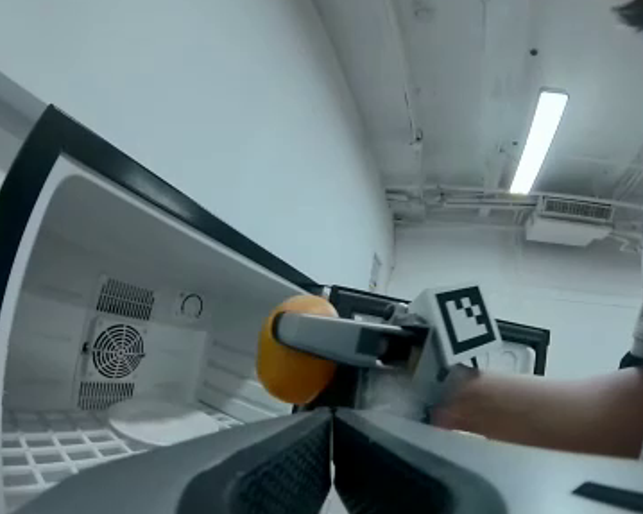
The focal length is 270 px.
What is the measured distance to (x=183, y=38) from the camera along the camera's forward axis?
774 mm

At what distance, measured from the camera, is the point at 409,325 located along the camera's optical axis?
0.201 m

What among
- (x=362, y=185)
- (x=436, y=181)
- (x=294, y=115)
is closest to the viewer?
(x=294, y=115)

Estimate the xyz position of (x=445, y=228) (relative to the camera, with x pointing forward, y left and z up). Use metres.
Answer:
(3.712, -1.791, 0.431)

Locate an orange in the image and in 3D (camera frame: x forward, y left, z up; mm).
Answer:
(283,355), at (191, 28, -73)

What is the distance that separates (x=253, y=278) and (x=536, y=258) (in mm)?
4046

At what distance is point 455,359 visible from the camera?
18.1 centimetres

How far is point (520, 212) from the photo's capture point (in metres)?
3.140

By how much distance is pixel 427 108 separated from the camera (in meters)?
2.275

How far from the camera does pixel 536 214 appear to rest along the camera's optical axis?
105.76 inches

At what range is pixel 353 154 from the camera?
231.3cm

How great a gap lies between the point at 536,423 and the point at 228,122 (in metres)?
1.244

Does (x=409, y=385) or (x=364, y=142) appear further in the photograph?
(x=364, y=142)

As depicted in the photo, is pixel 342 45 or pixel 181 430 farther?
pixel 342 45

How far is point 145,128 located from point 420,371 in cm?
96.6

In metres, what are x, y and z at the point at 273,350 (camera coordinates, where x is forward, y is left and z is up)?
(0.193, 0.036, -0.069)

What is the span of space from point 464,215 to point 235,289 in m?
3.873

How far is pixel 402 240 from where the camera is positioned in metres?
3.898
